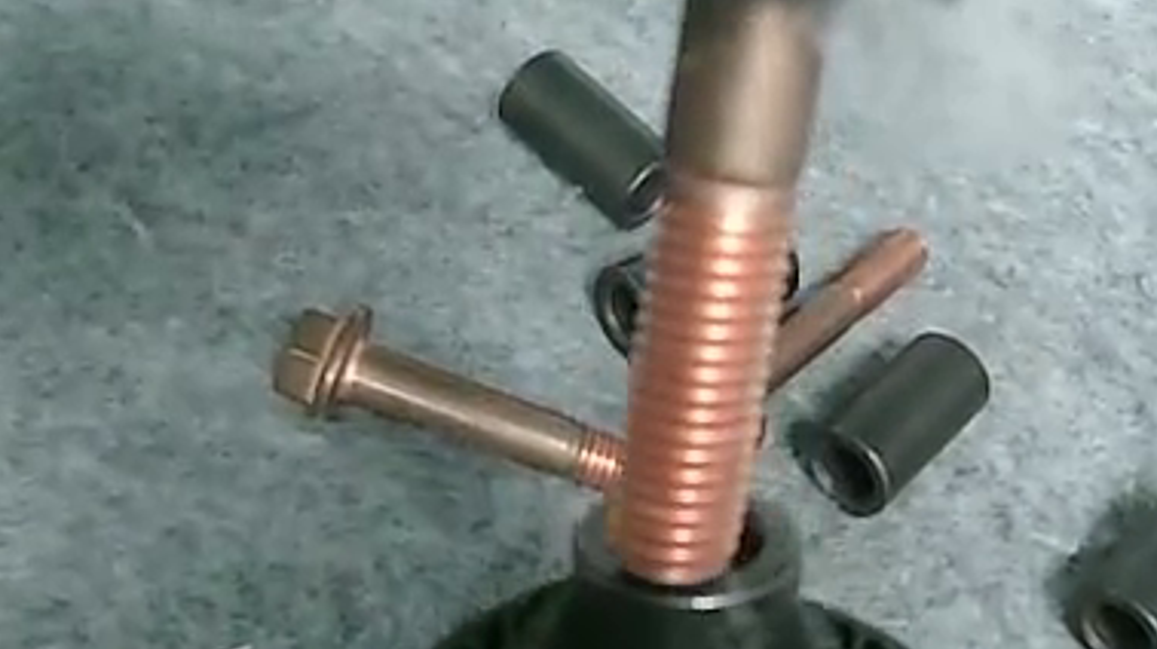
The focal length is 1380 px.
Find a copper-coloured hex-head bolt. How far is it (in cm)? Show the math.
Location: (335, 365)
Opposite edges: (282, 346), (604, 431)
Apparent span = √((604 - 282)² + (431 - 346)²) = 333 px
Real span ≈ 5.1 cm
Distance = focal length × real span / apparent span = 1380 × 5.1 / 333 = 21.1 cm
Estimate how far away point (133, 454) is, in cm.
20.4
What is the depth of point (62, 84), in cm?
24.3
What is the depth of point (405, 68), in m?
0.271
